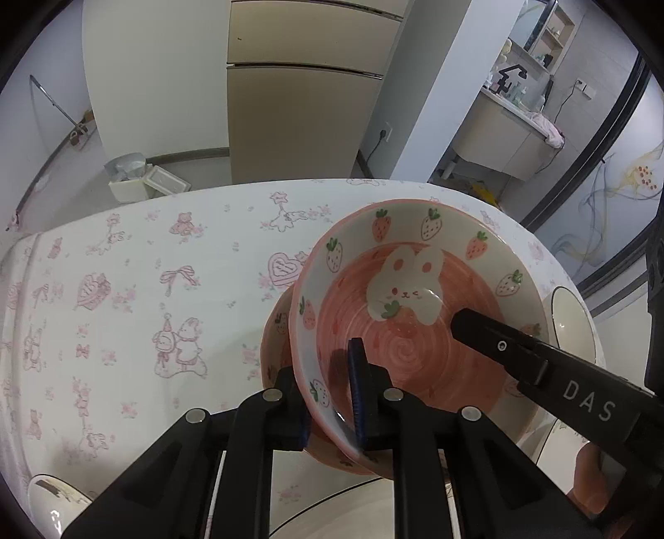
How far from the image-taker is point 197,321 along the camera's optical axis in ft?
0.573

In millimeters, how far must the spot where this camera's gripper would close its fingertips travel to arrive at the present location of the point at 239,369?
79

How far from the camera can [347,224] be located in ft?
0.339

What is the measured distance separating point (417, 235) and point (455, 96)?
44.34 inches

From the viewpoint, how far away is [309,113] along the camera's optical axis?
761mm

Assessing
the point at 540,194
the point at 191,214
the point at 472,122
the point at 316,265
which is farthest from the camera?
the point at 540,194

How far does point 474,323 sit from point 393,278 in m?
0.052

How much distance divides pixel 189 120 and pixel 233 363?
58.26 inches

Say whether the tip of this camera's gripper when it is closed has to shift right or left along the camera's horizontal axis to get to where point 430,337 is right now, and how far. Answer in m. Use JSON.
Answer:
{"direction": "right", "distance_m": 0.060}

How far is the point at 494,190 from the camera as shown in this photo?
1761 millimetres

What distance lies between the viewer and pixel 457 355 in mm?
132

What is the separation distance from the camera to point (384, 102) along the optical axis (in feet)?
3.666

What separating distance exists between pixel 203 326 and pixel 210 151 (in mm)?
1496

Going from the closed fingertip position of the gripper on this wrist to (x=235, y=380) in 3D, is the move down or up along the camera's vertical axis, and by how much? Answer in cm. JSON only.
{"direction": "down", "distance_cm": 3.6}

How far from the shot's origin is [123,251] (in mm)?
185

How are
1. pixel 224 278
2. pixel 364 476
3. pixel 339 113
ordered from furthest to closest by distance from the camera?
pixel 339 113 > pixel 224 278 > pixel 364 476

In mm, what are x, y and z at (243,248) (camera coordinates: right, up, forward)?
(-77, 28, 214)

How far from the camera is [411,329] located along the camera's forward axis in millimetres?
143

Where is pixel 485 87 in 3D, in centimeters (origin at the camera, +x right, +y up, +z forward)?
(76.3, 95.2, 80.7)

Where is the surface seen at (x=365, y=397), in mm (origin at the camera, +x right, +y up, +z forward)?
(11, -39, 79)

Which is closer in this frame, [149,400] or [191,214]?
[149,400]

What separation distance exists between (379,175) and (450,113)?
0.549 m

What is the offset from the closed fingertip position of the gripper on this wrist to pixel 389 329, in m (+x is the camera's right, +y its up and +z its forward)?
(0.033, 0.006, 0.011)

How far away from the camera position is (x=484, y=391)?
4.35 inches

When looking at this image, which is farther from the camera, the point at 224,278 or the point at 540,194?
the point at 540,194

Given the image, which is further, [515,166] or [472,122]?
[515,166]

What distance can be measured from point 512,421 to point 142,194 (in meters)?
1.503
